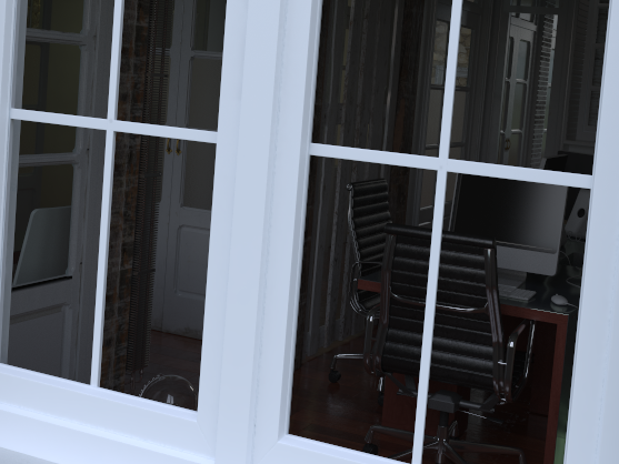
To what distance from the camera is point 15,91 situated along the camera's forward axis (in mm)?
2200

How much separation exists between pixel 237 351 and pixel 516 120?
6881 mm

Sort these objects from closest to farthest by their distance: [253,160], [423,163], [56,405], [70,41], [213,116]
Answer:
[423,163], [253,160], [56,405], [70,41], [213,116]

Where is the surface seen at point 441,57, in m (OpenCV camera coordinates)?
(0.90, -1.20, 6.63)

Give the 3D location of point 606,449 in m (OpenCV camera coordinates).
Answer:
(0.49, 0.36, 1.61)

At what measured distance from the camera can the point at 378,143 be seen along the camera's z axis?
19.2 feet

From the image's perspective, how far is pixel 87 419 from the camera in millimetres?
2144

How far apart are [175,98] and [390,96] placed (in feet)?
4.22

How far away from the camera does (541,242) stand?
399 cm

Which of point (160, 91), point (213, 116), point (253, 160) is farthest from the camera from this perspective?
point (213, 116)

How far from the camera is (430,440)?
3910 millimetres

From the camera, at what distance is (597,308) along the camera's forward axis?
1609mm

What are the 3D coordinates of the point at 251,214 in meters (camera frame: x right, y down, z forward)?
(-0.11, -0.03, 1.89)

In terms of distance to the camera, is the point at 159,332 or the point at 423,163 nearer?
the point at 423,163

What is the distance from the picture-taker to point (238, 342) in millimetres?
1930

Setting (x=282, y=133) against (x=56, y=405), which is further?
(x=56, y=405)

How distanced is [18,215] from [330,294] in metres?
2.39

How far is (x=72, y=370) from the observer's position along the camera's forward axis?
384cm

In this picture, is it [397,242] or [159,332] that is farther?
[159,332]

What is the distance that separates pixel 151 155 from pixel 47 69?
2.05ft

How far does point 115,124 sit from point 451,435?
8.52 feet

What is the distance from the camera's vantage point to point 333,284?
5580mm

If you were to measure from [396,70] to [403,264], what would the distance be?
2.56 metres
